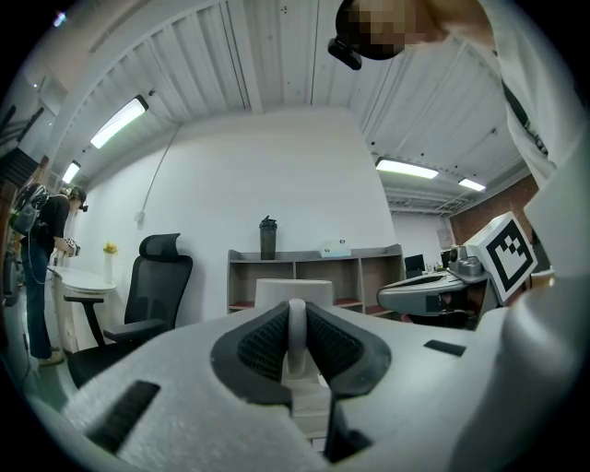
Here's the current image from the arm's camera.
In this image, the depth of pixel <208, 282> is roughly 70.2 cm.
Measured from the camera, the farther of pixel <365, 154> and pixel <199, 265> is pixel <365, 154>.
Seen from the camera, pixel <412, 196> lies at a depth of 266.9 cm.
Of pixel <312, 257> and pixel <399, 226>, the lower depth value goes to pixel <312, 257>.
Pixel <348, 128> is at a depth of 105.2 cm.
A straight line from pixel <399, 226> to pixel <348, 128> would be 383.2 cm long.
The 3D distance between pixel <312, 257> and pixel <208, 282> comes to 61.1 cm.
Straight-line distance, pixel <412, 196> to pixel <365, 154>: 278.9 cm.
